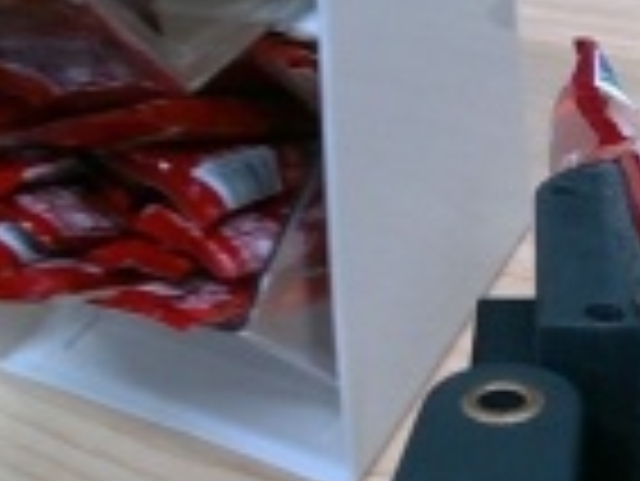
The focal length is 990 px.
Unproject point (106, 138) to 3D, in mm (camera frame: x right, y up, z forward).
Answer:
(-44, 22, 229)

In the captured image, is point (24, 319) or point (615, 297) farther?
point (24, 319)

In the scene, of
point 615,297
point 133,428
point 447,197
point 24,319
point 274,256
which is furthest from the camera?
point 24,319

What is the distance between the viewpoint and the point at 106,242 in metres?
0.24

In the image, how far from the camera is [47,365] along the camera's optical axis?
34.8 cm

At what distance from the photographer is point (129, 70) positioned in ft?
0.71

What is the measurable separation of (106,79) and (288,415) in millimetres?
127

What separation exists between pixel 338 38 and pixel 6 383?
18.4 cm

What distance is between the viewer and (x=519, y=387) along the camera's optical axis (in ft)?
0.24

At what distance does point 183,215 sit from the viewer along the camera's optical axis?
230mm

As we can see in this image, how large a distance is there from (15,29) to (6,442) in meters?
0.15

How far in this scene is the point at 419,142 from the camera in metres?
0.27

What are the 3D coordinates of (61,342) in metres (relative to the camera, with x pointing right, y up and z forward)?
(-0.082, -0.033, 0.355)

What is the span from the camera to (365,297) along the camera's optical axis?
10.27 inches

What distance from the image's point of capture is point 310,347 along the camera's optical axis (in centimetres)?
26.3

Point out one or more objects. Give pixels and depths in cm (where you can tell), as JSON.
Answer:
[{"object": "red sauce packet", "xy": [610, 138]}, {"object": "white open-fronted box", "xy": [401, 15], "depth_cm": 24.3}]

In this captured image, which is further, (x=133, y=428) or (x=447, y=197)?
(x=133, y=428)

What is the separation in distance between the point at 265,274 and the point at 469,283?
103 millimetres
